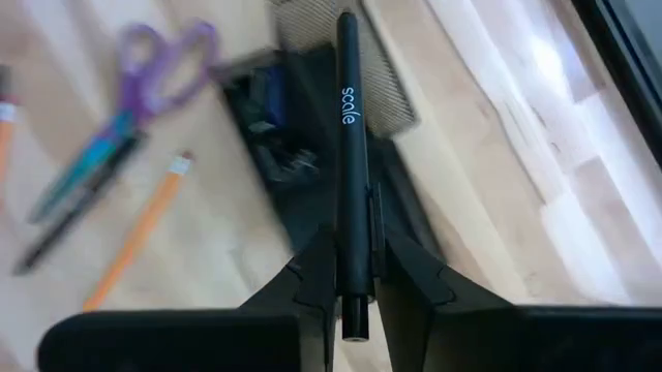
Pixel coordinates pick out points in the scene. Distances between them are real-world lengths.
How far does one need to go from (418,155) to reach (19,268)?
341mm

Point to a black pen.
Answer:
(348,155)

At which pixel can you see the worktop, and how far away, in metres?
(497,164), 0.315 metres

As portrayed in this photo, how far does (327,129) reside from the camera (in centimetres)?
26.6

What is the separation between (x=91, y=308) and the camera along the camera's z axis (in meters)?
0.269

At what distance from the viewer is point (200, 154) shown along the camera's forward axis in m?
0.284

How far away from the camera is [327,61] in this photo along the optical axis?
290 mm

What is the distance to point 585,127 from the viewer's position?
0.327m

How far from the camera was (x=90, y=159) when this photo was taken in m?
0.271

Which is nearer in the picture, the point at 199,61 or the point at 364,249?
the point at 364,249

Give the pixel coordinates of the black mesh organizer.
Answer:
[311,196]

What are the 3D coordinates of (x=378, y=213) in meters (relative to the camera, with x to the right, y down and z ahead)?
(0.014, 0.008, 0.100)

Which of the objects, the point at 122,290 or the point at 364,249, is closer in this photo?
the point at 364,249

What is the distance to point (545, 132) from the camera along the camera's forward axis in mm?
321

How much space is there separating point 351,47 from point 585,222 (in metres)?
0.318

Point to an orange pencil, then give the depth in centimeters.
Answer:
(140, 233), 27.6 centimeters

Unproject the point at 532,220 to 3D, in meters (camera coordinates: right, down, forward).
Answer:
(0.191, 0.033, 0.316)

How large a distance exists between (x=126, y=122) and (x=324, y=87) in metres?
0.164

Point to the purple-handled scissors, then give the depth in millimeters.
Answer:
[125,114], 273 millimeters

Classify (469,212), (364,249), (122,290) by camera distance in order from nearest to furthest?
(364,249), (122,290), (469,212)

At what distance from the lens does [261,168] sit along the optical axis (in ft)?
0.924
